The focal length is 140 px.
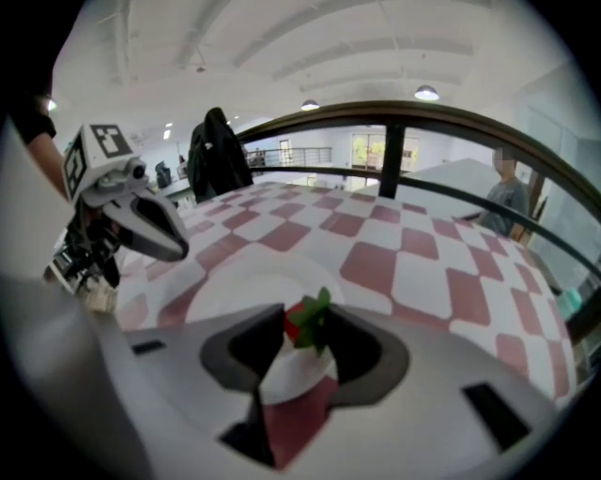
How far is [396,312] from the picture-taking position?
4.41 inches

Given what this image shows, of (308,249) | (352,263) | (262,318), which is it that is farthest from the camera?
(308,249)

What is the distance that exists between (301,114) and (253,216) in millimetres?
438

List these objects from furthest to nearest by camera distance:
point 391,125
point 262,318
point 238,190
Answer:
point 238,190 > point 391,125 > point 262,318

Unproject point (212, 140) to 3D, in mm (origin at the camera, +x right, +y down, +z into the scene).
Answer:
(-384, -409, 463)

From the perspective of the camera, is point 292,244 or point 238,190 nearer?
point 292,244

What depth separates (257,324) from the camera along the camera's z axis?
7.6 centimetres

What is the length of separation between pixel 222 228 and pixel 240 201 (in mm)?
169

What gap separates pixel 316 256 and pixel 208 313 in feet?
0.47

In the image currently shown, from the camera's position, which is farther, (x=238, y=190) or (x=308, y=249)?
(x=238, y=190)

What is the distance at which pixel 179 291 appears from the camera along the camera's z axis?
0.461 feet

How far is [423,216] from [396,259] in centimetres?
19.3

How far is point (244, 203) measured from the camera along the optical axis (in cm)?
38.2

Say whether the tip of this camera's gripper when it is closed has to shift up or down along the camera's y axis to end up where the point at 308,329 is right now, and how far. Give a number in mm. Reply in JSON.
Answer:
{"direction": "down", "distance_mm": 20}

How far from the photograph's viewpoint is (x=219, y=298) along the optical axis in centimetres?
13.0

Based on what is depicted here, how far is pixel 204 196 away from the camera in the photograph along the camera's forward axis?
0.69 metres

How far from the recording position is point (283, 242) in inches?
8.62

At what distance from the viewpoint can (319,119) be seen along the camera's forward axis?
1.318ft

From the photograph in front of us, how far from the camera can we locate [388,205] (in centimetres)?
31.6

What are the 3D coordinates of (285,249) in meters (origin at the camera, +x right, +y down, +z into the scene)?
(-0.028, 0.018, 0.203)

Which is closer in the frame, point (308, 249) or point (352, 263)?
point (352, 263)

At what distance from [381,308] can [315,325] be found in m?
0.07

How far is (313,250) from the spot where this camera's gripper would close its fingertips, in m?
0.10

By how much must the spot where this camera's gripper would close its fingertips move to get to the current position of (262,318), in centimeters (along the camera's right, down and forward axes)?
(-2.0, 0.0, -2.3)

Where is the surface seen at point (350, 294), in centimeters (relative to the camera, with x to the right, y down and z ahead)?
(4.8, 5.9, 13.5)

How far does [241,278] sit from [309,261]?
8.3 cm

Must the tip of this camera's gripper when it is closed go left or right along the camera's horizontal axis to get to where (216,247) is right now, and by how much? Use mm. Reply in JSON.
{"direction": "left", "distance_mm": 141}
